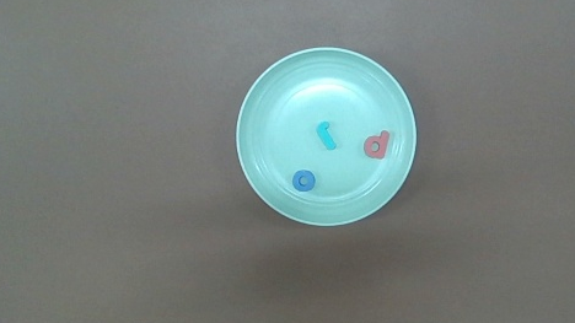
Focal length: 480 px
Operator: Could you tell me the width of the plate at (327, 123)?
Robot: 197 mm
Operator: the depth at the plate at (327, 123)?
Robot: 539 mm
